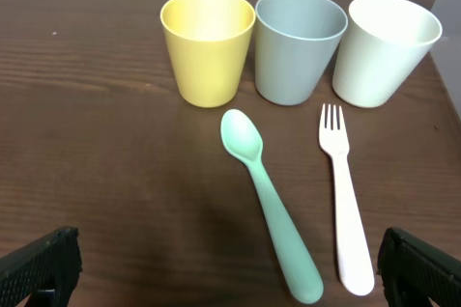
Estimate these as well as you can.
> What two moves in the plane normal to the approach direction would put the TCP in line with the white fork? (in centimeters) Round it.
9 cm right, then 9 cm down
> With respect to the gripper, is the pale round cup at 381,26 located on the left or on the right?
right
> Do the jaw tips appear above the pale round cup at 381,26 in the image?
no
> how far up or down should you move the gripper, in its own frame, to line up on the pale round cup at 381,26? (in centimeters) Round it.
3 cm up
